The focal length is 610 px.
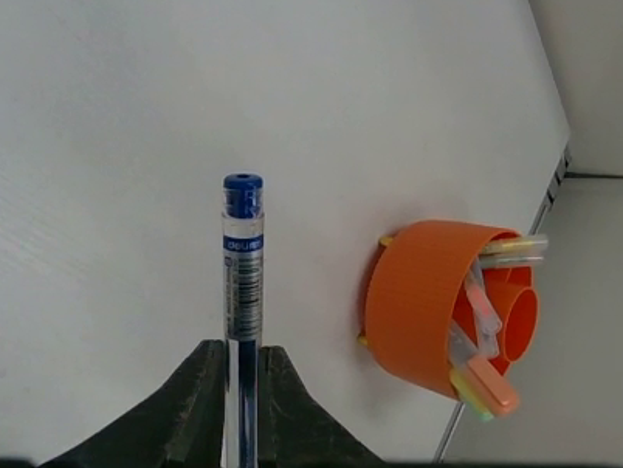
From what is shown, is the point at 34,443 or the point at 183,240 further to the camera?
the point at 183,240

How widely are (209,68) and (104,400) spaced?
0.21 m

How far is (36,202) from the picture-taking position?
0.30 m

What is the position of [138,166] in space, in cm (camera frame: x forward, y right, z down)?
(34.0, -9.8, -3.8)

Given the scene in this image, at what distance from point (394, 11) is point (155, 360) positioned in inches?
12.88

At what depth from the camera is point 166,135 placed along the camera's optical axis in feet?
1.15

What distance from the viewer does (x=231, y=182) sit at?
130 mm

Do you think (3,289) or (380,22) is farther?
(380,22)

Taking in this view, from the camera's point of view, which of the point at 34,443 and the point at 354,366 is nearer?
the point at 34,443

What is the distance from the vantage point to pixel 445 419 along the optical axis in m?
0.69

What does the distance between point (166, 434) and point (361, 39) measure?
0.43m

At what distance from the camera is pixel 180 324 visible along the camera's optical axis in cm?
37.9

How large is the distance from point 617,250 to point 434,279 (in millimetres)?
486

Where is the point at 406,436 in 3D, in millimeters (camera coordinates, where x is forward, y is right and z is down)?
(629, 100, 212)

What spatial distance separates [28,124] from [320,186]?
0.737ft

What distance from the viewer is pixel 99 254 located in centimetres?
32.8

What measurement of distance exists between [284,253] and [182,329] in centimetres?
10.0

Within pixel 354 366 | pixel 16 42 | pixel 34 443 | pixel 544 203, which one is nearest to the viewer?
pixel 16 42

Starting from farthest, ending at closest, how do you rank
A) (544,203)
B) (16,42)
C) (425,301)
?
(544,203) > (425,301) > (16,42)

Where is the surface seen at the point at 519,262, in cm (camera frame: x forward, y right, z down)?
(50.9, 16.9, 2.4)

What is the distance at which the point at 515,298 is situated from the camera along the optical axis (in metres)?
0.48

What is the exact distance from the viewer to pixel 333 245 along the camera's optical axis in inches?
19.11

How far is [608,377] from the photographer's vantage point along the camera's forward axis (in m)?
0.76
